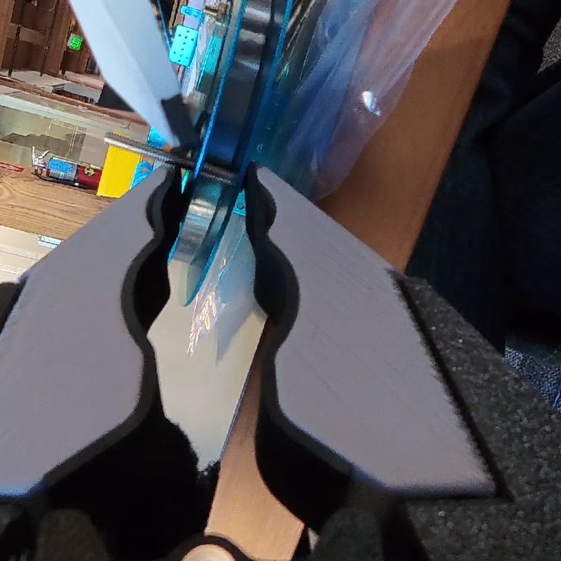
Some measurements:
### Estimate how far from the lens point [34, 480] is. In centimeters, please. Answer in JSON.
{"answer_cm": 6.4}

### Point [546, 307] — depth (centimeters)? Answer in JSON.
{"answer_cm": 30.6}

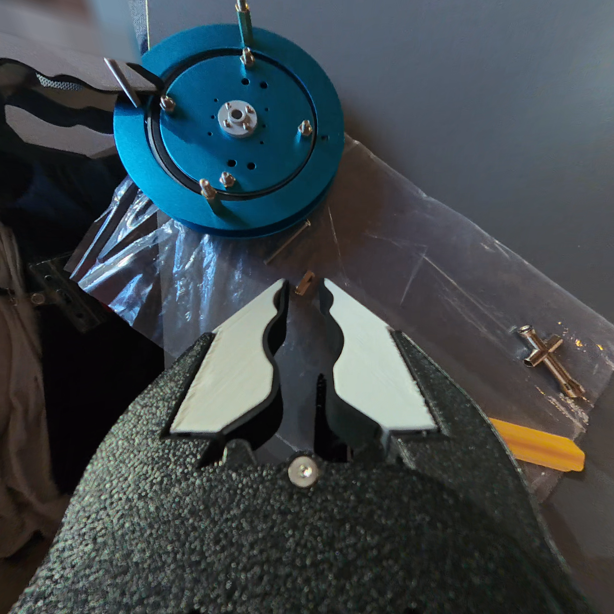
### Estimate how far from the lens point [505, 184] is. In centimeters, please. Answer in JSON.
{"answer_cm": 17.1}

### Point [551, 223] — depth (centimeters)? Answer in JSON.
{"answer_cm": 16.9}

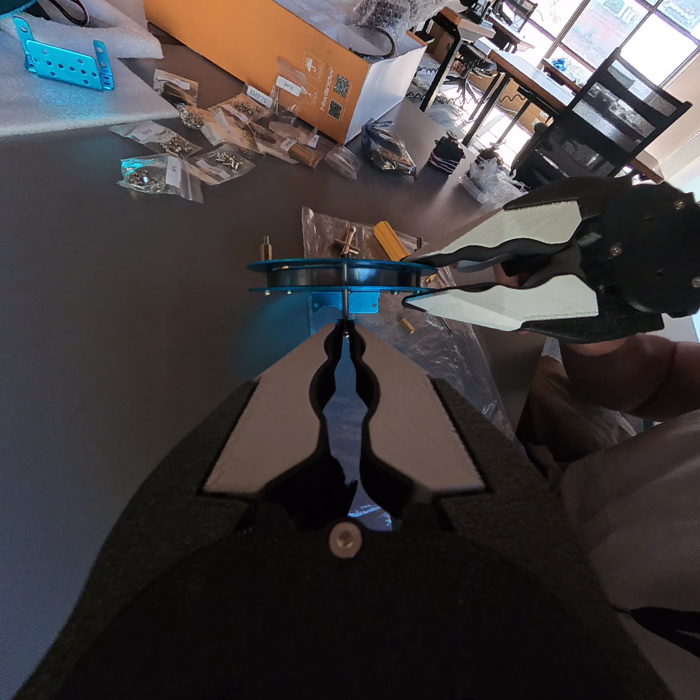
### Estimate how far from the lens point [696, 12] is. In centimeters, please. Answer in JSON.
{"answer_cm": 348.7}

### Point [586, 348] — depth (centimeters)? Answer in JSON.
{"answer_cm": 25.1}

